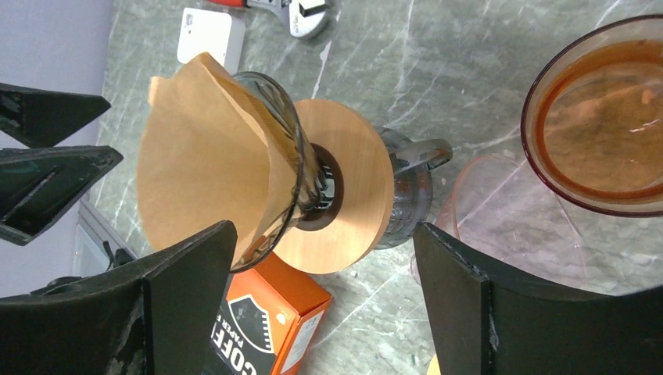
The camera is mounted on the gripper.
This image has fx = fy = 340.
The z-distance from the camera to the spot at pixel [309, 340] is 37.2 cm.
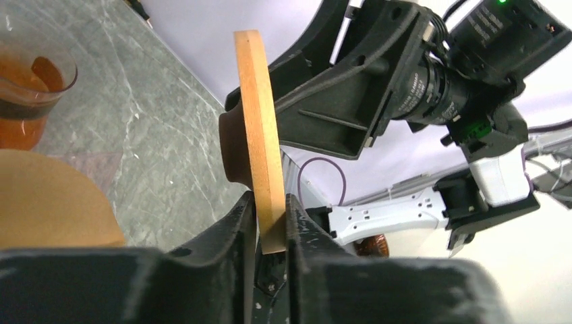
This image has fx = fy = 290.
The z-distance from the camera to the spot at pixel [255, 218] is 11.7 cm.
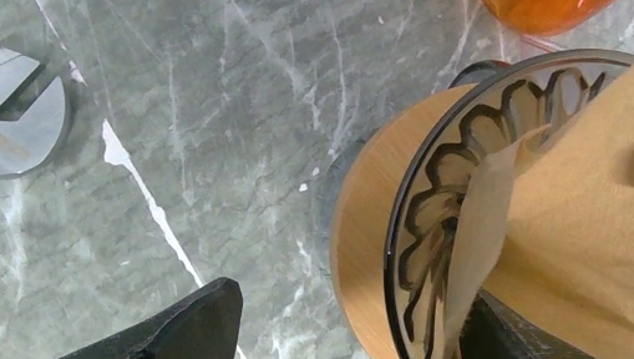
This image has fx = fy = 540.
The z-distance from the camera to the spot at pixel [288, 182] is 28.3 cm.
